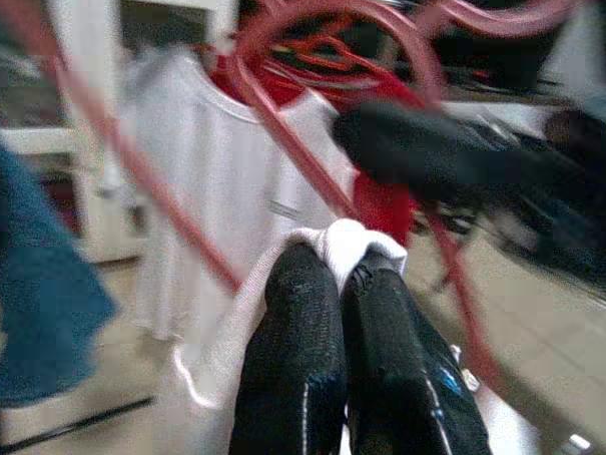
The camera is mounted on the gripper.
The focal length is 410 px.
Question: What depth would a depth sensor at the camera report for the surface at (x=225, y=180)? Use a full sentence.
Answer: From the viewpoint of this photo, the surface at (x=225, y=180) is 0.58 metres away.

Question: Checking: how far is the white garment at (x=349, y=241) from my camera right now? Tell me briefly.
Answer: The depth of the white garment at (x=349, y=241) is 0.08 metres.

Question: how much further back is the surface at (x=99, y=41) compared to the surface at (x=274, y=220)
Use a full sentence.
Answer: The surface at (x=99, y=41) sits deeper in the scene than the surface at (x=274, y=220), by 0.33 metres.

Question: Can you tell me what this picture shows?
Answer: A black gripper pinches a piece of white fabric near a red hanger, with white, red and blue cloth items around it in a blurry indoor room with a tiled floor.

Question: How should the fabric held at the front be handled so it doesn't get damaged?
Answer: Grip it gently and move it slowly so the cloth doesn't stretch or snag.

Question: Quick sanity check: the surface at (x=202, y=113) more than 0.4 metres out from the camera? (yes/no)
Answer: Yes

